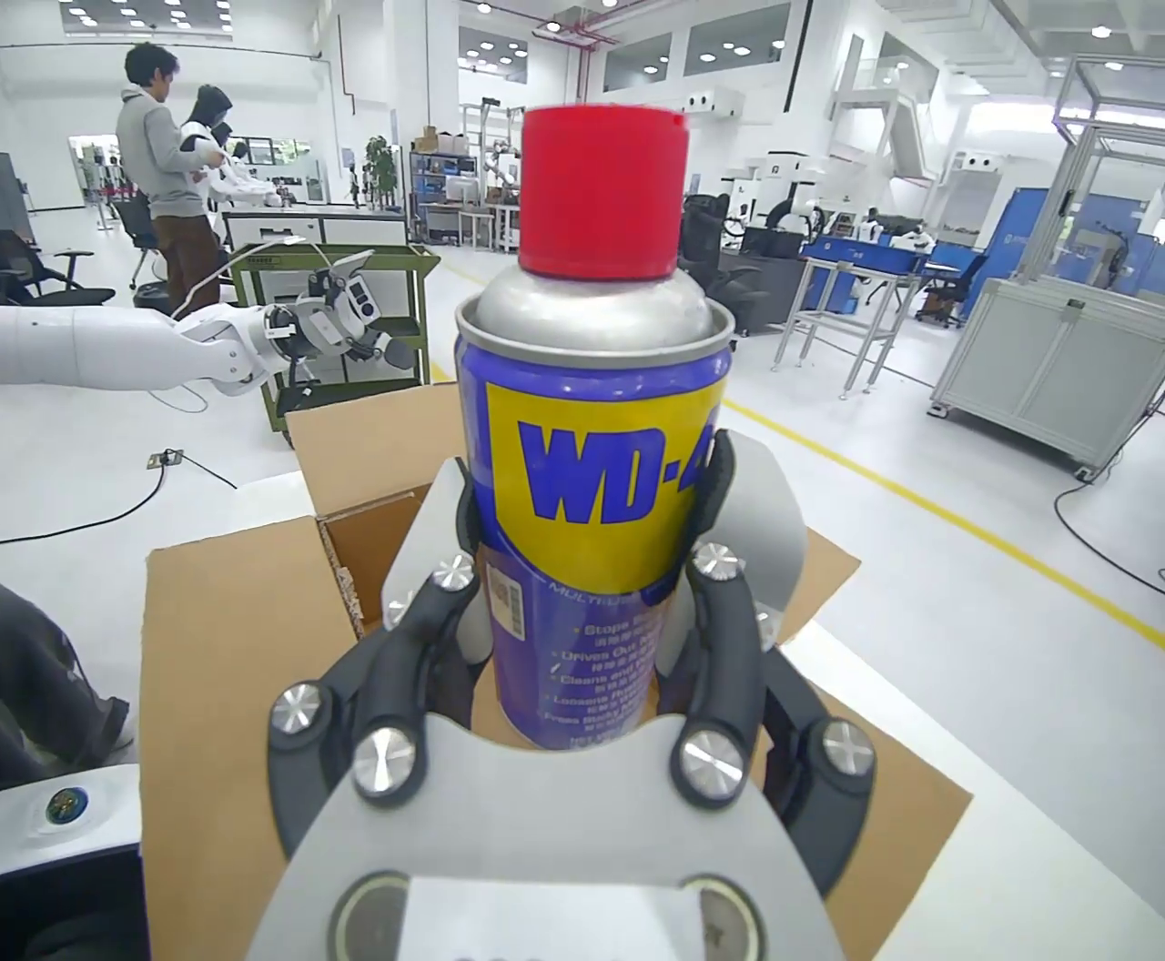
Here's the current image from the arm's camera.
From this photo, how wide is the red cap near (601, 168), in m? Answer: 0.031 m.
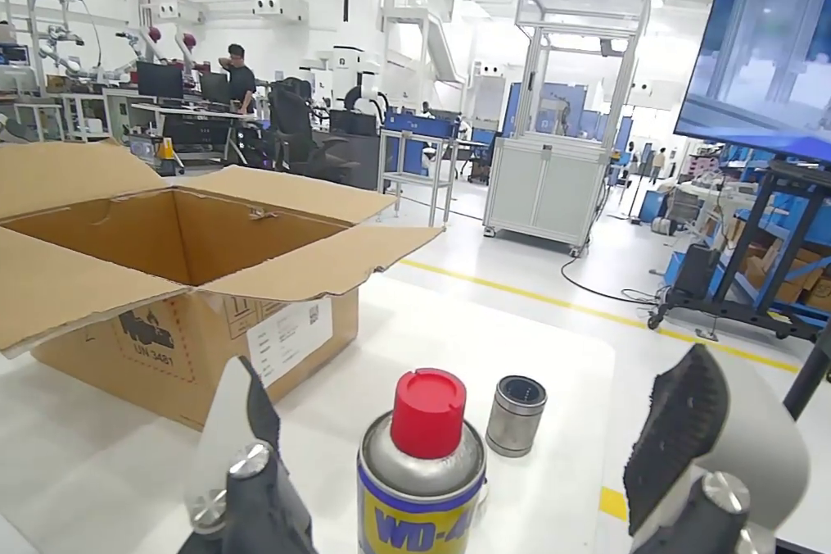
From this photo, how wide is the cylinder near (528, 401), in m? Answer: 0.048 m.
